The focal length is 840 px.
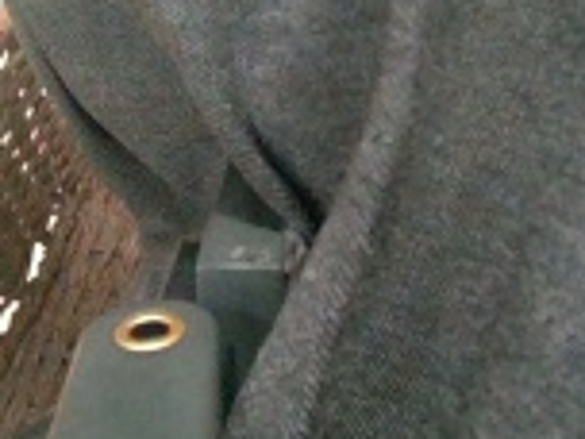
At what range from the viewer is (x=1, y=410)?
33.4 cm

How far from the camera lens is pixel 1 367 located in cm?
34.1

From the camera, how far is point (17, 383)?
0.34 metres

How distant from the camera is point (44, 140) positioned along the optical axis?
34.7 centimetres

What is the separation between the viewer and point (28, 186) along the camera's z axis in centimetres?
34.3

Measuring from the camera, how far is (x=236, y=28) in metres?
0.09
